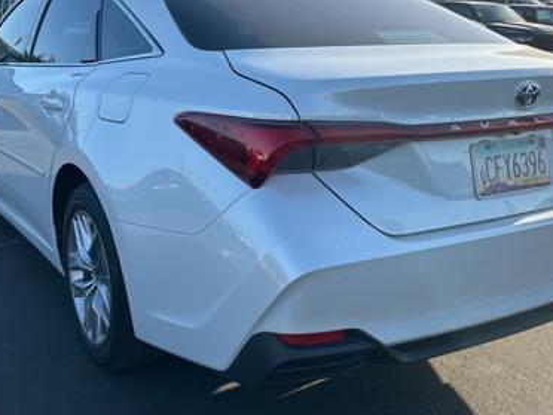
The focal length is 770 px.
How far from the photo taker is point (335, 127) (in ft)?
7.57

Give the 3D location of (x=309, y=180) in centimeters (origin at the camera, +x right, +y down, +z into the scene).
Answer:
(10, -8, 231)

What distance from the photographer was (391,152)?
2395mm

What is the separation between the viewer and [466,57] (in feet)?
9.23

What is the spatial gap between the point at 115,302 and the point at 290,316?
108cm

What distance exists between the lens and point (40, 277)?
15.5 ft

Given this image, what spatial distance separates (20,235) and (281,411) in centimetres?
316

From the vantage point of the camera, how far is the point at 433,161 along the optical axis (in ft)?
8.06

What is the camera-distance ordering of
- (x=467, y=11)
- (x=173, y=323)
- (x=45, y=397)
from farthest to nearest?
(x=467, y=11) → (x=45, y=397) → (x=173, y=323)

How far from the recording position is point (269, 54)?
277cm

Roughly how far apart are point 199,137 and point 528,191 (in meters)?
1.15

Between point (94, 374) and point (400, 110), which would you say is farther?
point (94, 374)

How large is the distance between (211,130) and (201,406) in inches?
50.6

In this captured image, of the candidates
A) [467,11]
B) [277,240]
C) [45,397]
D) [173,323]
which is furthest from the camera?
[467,11]

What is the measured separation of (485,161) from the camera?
2.56m

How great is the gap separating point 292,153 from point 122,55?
4.24ft

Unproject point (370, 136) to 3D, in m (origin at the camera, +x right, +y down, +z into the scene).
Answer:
(0.29, -0.22, 2.34)

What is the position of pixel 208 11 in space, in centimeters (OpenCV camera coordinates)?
(-27, -80, 316)

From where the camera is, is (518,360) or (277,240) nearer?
(277,240)

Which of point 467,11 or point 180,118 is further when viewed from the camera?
point 467,11

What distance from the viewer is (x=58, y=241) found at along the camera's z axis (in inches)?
148

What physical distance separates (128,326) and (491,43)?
1.93 m

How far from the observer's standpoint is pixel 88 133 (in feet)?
10.6
